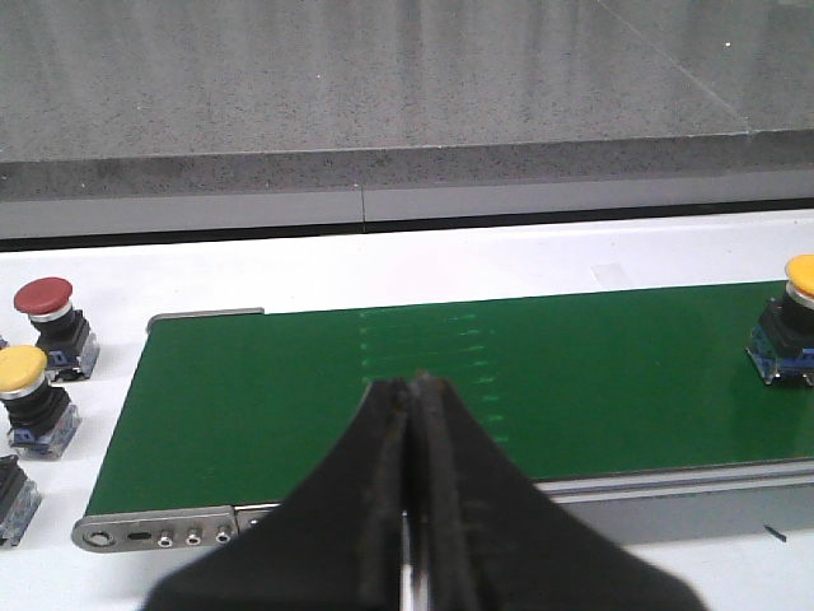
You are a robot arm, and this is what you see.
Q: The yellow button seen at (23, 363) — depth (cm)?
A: 39.4 centimetres
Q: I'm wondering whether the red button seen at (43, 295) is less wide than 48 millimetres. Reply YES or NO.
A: YES
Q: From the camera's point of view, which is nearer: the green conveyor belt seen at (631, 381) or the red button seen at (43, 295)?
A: the green conveyor belt
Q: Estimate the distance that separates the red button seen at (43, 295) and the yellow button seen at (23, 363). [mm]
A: 68 millimetres
